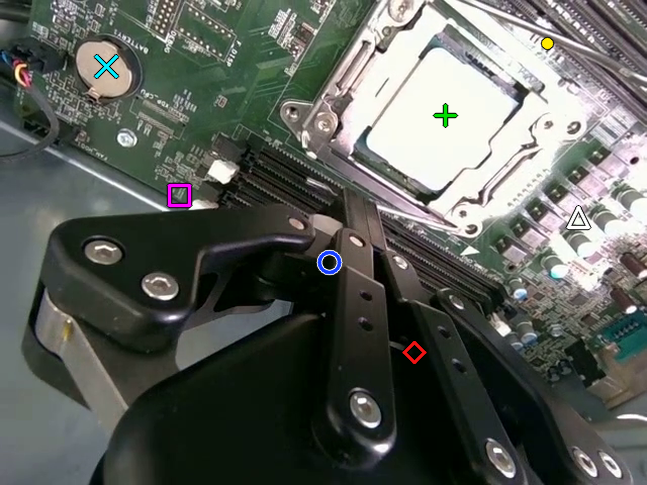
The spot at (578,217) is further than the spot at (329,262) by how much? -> About 6.7 centimetres.
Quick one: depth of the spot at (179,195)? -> About 17.8 centimetres.
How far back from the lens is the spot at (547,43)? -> About 13.8 centimetres.
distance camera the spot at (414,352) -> About 8.9 centimetres.
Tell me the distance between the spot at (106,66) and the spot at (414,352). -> About 14.3 centimetres.
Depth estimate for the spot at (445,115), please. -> About 14.6 centimetres.
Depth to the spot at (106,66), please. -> About 14.3 centimetres.
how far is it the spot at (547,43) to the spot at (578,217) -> About 7.8 centimetres.
